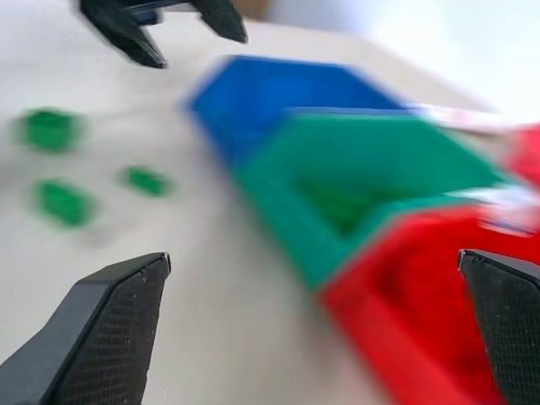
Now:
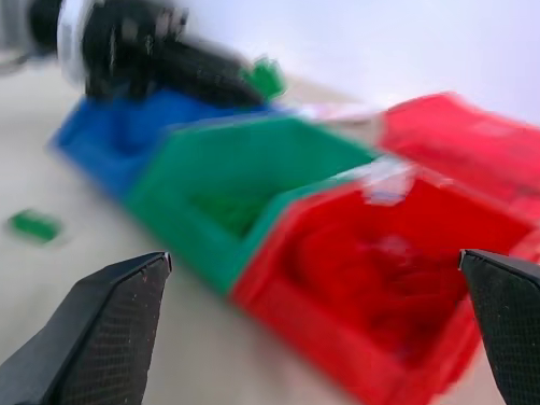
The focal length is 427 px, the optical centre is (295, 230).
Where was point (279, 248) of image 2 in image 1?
[379, 259]
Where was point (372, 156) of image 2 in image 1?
[499, 177]
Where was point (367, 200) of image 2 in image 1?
[485, 226]
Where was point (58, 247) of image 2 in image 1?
[163, 206]
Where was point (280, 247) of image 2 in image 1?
[381, 258]
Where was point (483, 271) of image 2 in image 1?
on the gripper
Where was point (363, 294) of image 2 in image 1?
[459, 330]
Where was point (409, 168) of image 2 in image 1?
out of view
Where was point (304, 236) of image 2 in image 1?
[409, 252]
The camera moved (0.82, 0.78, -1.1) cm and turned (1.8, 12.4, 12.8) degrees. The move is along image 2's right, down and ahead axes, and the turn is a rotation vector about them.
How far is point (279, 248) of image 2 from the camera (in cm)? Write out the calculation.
Same point in image 1: (379, 259)
Lens distortion: small
Without the rotation = (379, 259) rotated by (-1.8, -12.4, -12.8) degrees = (292, 263)
Parallax in y = 263 - 248 = 15 px
Pixels from centre = 263 - 230 = 33 px
Depth = (focal length × move down - pixels from centre × move ahead) / parallax = (427 × 0.78 - 33 × (-1.1)) / 15 = (333.06 - (-36.3)) / 15 = 369.36 / 15 = 24.6 cm
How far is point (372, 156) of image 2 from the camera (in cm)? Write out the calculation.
Same point in image 1: (499, 177)
Lens distortion: small
Without the rotation = (499, 177) rotated by (-1.8, -12.4, -12.8) degrees = (381, 163)
Parallax in x = 381 - 372 = 9 px, too small to triangulate
Depth by eye ≈ 34.6 cm
